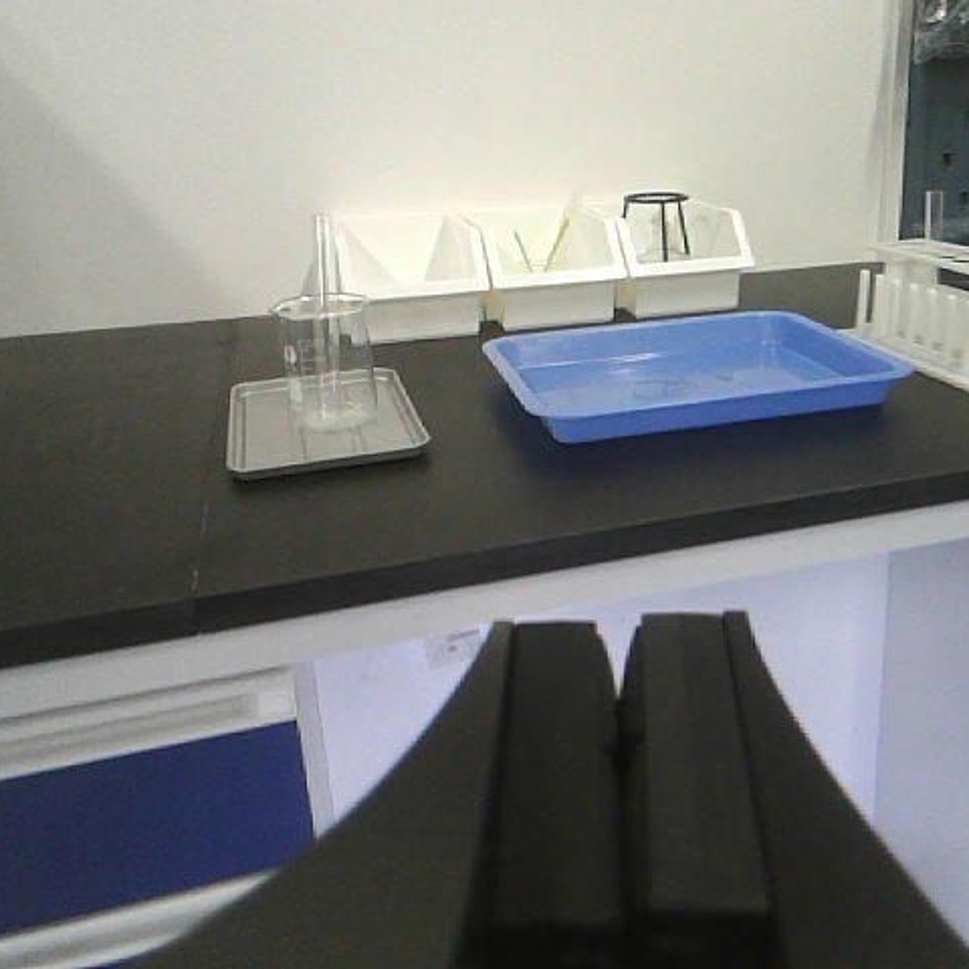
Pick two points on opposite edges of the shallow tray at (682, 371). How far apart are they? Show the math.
True size: about 32.6 cm
Edge pixels: (514, 392), (875, 349)
Apparent size = sqrt((875 - 514)^2 + (392 - 349)^2) = 364 px
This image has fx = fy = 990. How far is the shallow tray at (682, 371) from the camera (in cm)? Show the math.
Distance = focal length * true size / apparent size = 990 * 32.6 / 364 = 88.7 cm
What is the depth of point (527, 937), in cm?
7.5
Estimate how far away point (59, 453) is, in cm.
78.3
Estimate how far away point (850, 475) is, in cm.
70.2
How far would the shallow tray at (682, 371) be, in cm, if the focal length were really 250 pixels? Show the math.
Distance = focal length * true size / apparent size = 250 * 32.6 / 364 = 22.4 cm
